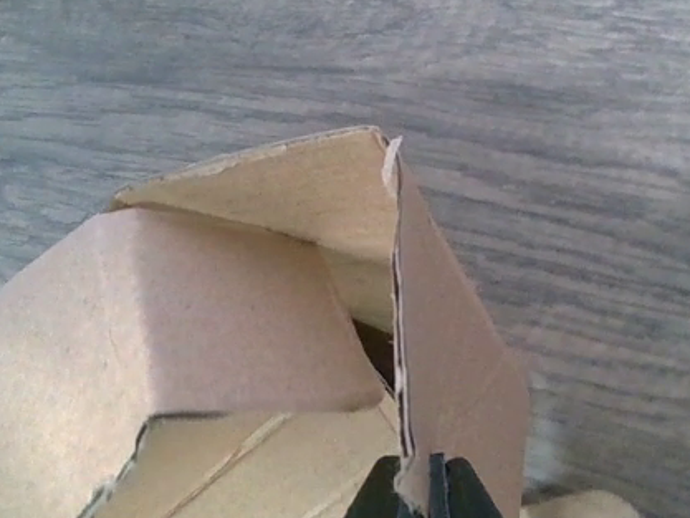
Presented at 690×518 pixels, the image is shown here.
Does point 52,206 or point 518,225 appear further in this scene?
point 52,206

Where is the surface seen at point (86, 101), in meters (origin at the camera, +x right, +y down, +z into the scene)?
(-0.099, -0.061, 0.261)

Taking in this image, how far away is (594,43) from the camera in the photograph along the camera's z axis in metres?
0.181

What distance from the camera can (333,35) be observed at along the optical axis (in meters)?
0.222

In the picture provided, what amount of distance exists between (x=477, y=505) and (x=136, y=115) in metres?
0.213

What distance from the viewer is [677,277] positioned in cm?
15.4

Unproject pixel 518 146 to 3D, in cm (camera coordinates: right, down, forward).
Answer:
(5.0, -3.2, 18.2)

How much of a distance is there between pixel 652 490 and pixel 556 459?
0.075ft

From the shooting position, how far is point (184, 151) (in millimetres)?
233

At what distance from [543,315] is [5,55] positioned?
25.4 cm

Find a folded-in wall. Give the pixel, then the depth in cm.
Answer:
(166, 348), 9.6 cm

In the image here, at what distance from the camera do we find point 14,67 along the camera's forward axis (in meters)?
0.286

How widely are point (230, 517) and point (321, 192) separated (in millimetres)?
98

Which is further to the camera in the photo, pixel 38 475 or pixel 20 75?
pixel 20 75

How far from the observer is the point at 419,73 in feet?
0.666

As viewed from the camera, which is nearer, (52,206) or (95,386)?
(95,386)

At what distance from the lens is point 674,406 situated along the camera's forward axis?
0.480 ft

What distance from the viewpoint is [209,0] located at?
25.1 centimetres
